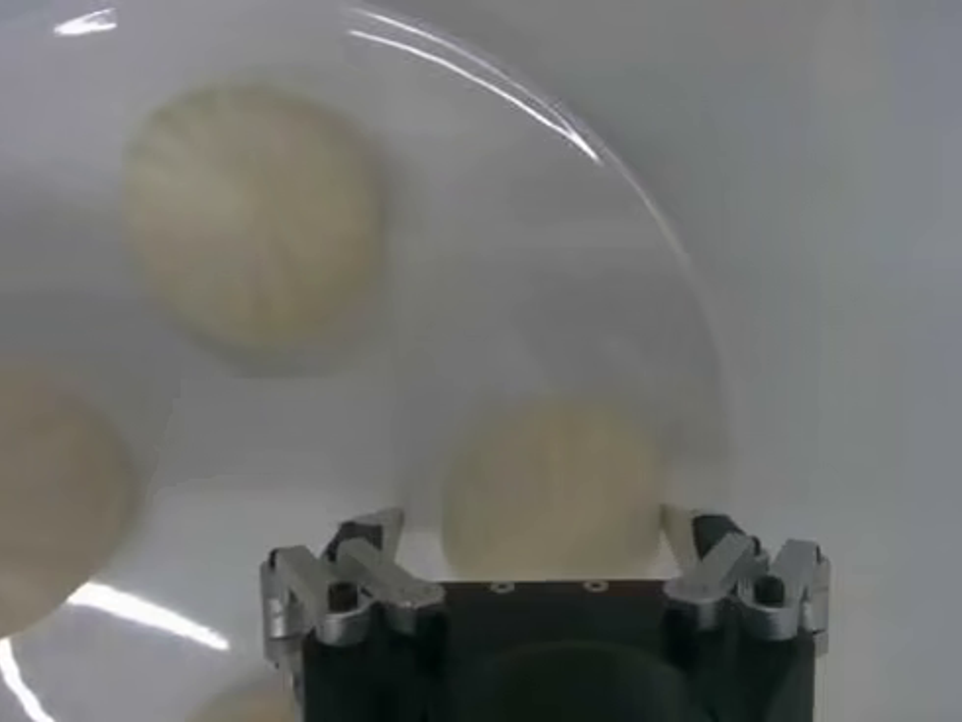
Q: Please check if the smooth round cream-white baozi near (252, 195)'s width goes beyond 5 cm.
a: Yes
b: No
A: a
